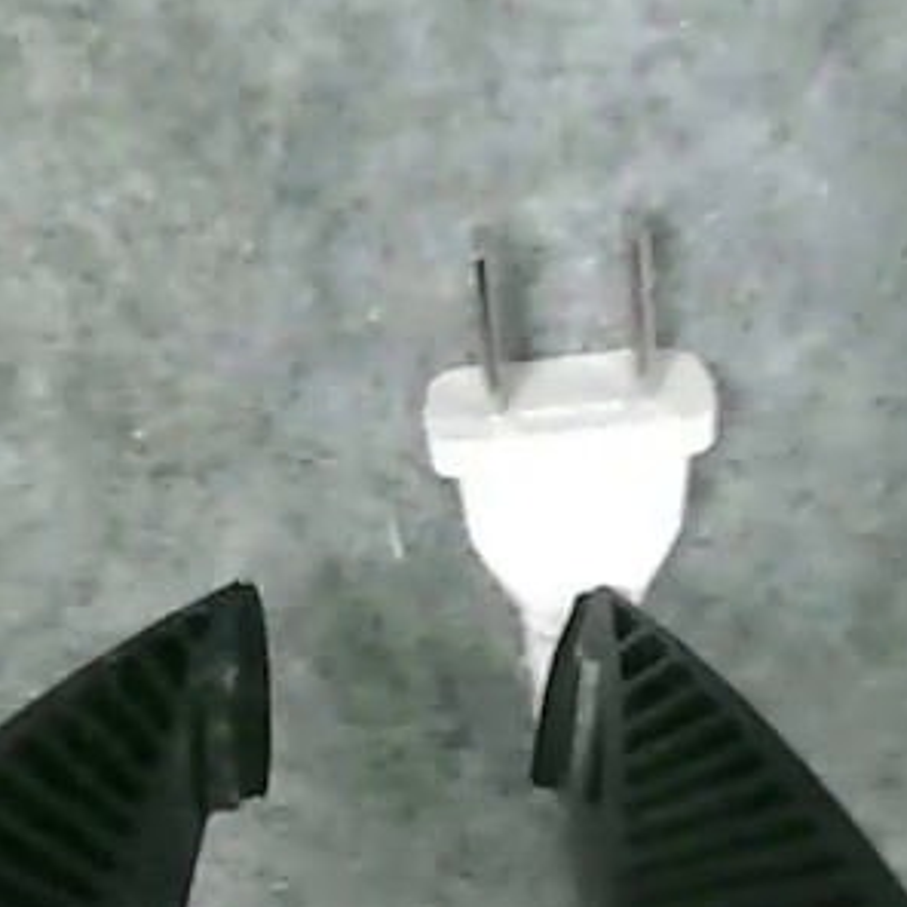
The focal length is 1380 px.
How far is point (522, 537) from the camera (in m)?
0.13
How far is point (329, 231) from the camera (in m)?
0.12
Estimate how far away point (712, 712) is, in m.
0.11
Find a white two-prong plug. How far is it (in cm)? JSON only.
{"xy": [565, 448], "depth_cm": 12.5}
